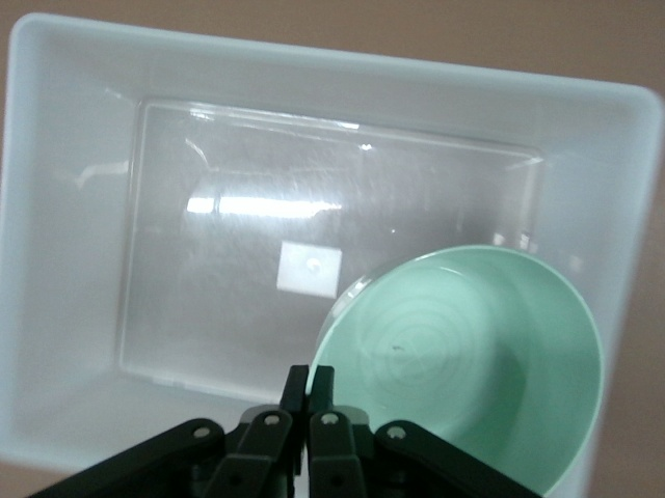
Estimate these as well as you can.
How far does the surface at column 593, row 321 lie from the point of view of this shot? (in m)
0.142 metres

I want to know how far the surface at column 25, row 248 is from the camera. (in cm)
21.9 centimetres

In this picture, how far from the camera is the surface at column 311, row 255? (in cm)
29.6 centimetres

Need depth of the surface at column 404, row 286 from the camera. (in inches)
6.9 inches

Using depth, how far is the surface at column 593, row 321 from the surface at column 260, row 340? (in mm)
223 millimetres

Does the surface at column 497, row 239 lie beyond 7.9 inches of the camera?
Yep

